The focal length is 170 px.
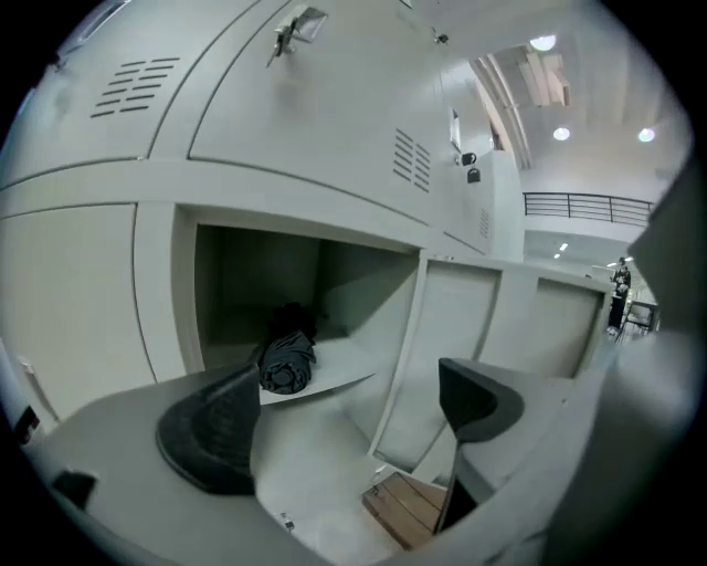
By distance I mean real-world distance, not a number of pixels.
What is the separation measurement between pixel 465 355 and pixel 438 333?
46 mm

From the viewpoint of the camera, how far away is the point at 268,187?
0.100 meters

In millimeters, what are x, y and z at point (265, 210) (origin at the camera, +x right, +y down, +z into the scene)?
(-60, -49, 102)

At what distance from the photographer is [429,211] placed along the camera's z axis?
0.643 ft

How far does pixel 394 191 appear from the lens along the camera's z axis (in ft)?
0.523

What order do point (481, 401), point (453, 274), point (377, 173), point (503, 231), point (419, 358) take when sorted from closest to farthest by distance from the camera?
1. point (481, 401)
2. point (377, 173)
3. point (453, 274)
4. point (419, 358)
5. point (503, 231)

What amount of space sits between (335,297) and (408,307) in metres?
0.237

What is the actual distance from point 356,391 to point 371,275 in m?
0.266

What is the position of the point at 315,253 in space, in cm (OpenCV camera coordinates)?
(-12.2, -9.0, 53.2)

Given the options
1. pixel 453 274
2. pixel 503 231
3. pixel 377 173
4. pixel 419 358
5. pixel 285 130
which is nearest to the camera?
pixel 285 130

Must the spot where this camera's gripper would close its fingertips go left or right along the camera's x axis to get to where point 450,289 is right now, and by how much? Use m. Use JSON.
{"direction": "right", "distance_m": 0.114}

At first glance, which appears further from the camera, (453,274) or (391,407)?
(391,407)

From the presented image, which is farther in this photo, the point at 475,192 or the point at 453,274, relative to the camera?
the point at 475,192

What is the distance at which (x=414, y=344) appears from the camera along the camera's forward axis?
0.732 ft

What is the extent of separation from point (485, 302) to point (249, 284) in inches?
21.08

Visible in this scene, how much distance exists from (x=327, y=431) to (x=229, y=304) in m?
0.432

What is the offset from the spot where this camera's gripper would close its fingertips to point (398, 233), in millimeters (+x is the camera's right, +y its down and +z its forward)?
(41, -104, 62)

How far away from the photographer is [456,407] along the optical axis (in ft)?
0.251

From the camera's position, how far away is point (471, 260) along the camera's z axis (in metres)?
0.167

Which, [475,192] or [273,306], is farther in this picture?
[273,306]

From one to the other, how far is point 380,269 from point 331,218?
18.1 cm

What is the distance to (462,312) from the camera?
184mm

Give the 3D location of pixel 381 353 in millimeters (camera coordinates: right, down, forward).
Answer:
(51, 128, 281)

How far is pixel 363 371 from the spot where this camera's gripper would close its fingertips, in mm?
193

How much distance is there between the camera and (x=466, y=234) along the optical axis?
27.1cm

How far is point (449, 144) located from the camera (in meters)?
0.204

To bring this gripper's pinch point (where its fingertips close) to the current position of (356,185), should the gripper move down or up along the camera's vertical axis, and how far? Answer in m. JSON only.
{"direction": "up", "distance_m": 0.138}
